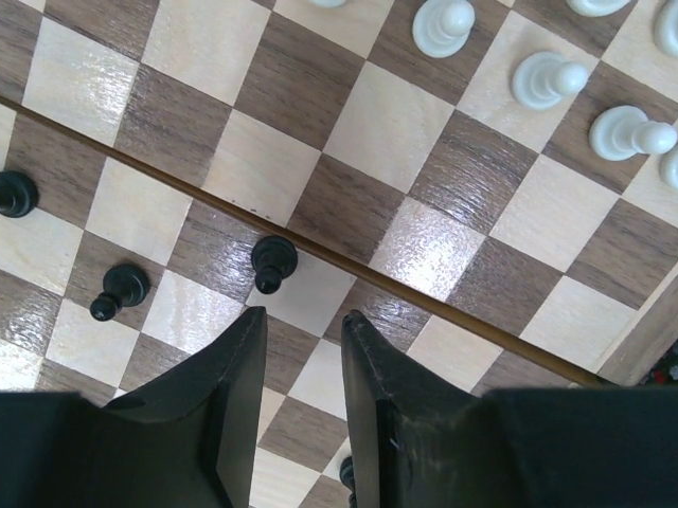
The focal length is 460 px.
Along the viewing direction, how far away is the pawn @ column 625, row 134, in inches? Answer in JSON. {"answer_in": 5.1}
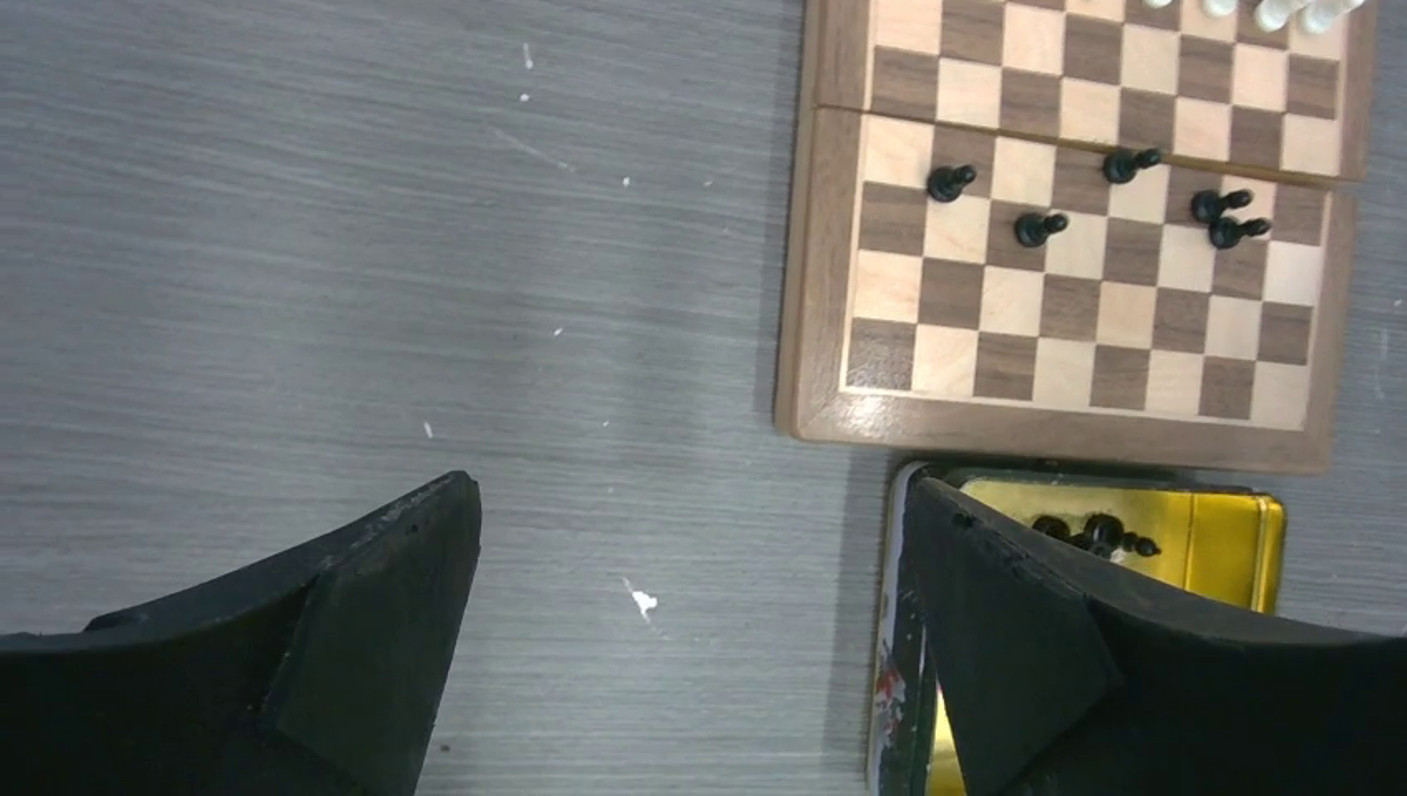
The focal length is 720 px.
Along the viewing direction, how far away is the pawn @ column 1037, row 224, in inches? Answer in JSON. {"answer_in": 12.5}
